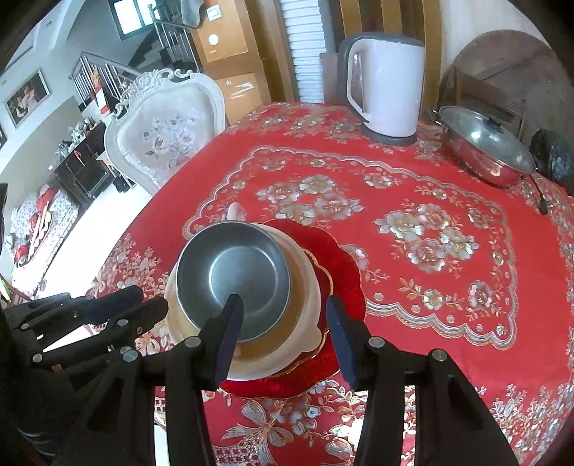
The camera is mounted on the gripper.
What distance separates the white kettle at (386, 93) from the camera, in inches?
From the lens, the white kettle at (386, 93) is about 12.8 inches away.
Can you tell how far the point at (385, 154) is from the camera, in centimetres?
The point at (385, 154) appears at a camera distance of 38.6 centimetres.
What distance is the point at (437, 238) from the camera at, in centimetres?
The range from the camera to the point at (437, 238) is 26.5 centimetres.
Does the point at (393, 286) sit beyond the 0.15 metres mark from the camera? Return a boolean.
True
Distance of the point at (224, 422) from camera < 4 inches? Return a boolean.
False
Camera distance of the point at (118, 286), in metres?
From the lens, the point at (118, 286) is about 0.316 metres away.
